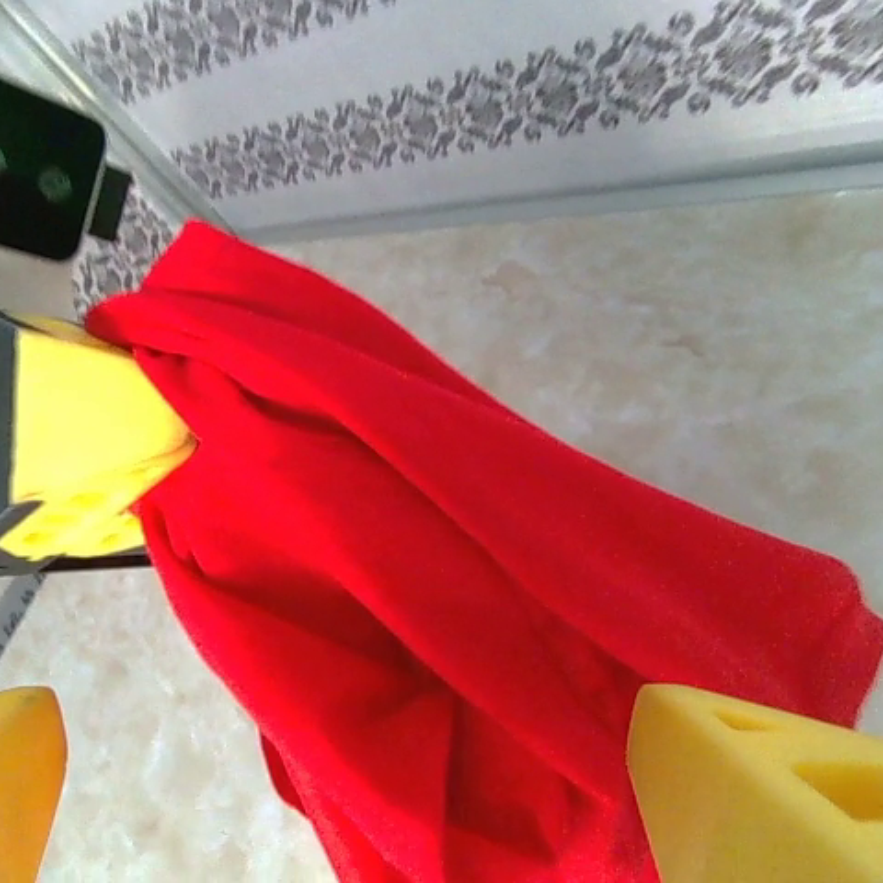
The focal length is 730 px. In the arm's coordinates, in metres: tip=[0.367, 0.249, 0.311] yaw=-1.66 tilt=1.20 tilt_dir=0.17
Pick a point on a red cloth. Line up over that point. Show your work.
Red cloth: pixel (438, 598)
Going straight down, the gripper lands at: (545, 818)
Error right in the picture ≈ -0.001 m
Error up in the picture ≈ 0.033 m
Picture right, in the arm's axes = (cos(yaw), sin(yaw)) = (cos(-1.66), sin(-1.66)) = (-0.089, -0.996)
Picture up, in the arm's axes = (-sin(yaw), cos(yaw)) = (0.996, -0.089)
Move = error right × picture right + error up × picture up = -0.001 × (-0.089, -0.996) + 0.033 × (0.996, -0.089) = (0.033, -0.002) m
New position = tip + move = (0.367, 0.249) + (0.033, -0.002) = (0.400, 0.247) m
Length of the move = √(0.033² + (-0.002)²) = 0.033 m
Lined up to begin with (within 0.02 m)? 0.033 ≥ 0.02, so no
